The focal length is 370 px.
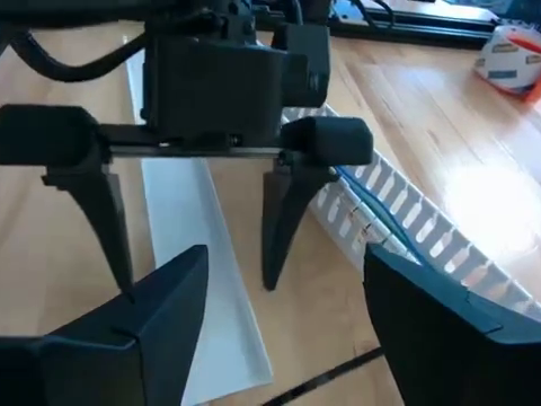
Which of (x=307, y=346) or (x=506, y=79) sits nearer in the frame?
(x=307, y=346)

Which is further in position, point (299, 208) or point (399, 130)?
point (399, 130)

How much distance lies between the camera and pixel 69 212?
24.3 centimetres

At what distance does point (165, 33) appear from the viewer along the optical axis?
0.145 metres

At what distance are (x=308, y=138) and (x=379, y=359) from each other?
128 mm

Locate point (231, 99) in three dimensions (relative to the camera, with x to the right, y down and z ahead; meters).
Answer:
(-0.014, -0.038, 0.133)

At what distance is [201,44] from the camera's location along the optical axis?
5.02 inches

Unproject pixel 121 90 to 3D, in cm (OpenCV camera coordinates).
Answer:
(-14.4, -10.8, 34.6)

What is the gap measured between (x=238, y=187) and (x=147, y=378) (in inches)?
9.05

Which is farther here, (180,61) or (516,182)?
(516,182)

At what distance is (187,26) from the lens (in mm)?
148

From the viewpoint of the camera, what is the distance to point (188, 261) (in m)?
0.090

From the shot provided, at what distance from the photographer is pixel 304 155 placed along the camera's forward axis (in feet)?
0.619

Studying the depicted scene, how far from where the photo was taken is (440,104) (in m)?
0.420

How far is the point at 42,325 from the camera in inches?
7.46

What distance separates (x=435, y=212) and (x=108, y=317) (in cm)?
22.8

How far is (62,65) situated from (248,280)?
157 mm
